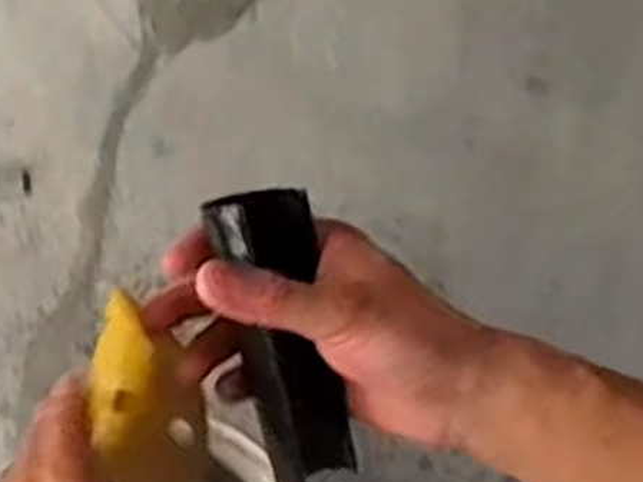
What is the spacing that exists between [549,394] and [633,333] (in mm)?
1311

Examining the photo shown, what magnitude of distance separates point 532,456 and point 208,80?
1.210 meters

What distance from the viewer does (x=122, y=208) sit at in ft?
4.875

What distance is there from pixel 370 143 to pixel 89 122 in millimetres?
413

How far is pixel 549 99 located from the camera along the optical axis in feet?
5.544

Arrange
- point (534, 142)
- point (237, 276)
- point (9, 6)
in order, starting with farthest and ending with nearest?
point (534, 142) > point (9, 6) > point (237, 276)

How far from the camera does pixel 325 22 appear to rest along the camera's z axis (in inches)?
62.87

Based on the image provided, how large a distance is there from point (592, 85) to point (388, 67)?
1.046 feet

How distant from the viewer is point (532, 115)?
5.505 ft

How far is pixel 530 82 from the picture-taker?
1.687 meters

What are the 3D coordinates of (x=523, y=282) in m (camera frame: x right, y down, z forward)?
(0.287, 0.063, 1.585)

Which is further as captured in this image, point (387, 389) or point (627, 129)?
point (627, 129)

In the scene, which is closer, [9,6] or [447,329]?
[447,329]

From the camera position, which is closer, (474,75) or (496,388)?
(496,388)

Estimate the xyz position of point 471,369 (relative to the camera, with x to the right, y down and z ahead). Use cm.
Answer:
(5.7, 5.0, 41.8)

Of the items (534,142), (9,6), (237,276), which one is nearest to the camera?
(237,276)

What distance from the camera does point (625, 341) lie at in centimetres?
167.2

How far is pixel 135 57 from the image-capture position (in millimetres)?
1558

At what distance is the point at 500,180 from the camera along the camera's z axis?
5.435ft

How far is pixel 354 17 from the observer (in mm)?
1618

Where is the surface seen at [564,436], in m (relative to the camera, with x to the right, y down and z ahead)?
(0.093, 0.077, 0.424)

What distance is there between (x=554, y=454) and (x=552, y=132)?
1.289 m

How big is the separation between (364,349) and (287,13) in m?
1.247
